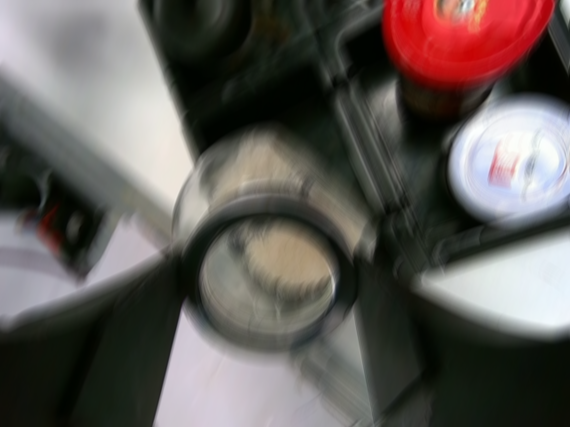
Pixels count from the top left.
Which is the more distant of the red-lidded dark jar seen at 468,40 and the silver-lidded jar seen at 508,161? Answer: silver-lidded jar
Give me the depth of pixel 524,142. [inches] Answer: 6.8
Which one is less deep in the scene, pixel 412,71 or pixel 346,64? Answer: pixel 412,71
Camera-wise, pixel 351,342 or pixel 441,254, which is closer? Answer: pixel 441,254
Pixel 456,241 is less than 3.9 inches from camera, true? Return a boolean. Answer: False
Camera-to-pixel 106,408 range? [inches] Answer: 3.2
